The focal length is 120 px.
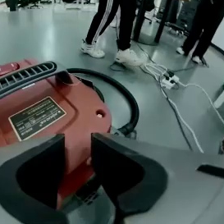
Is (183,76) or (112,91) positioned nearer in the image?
(112,91)

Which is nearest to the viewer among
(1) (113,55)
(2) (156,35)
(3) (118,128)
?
(3) (118,128)

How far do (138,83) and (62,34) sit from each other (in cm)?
127.1

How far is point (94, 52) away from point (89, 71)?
39.8 centimetres

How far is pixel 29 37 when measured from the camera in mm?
1145

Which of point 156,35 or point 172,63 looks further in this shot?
point 156,35

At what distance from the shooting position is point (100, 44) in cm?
138.2

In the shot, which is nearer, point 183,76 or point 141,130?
point 141,130

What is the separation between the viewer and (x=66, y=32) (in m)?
1.45

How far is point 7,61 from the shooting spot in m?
0.79

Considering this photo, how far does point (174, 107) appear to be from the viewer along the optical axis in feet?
3.17

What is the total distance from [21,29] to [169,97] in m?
2.15

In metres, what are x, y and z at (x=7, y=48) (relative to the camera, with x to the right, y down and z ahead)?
(-1.103, -0.625, 0.892)

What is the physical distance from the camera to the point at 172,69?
1366 millimetres

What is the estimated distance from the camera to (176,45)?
2.05m

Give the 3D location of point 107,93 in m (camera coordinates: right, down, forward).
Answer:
(-0.026, -0.131, 0.880)

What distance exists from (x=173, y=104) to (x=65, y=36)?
1482 mm

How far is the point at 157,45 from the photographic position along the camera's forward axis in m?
1.77

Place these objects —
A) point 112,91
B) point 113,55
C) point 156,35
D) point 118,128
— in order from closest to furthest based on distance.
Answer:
1. point 118,128
2. point 112,91
3. point 113,55
4. point 156,35

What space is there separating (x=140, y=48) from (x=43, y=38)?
1.30 meters

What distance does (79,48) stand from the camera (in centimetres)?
120.5

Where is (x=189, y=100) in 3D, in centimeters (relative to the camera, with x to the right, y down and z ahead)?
(68.0, -6.5, 106.5)

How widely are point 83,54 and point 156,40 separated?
4.564ft
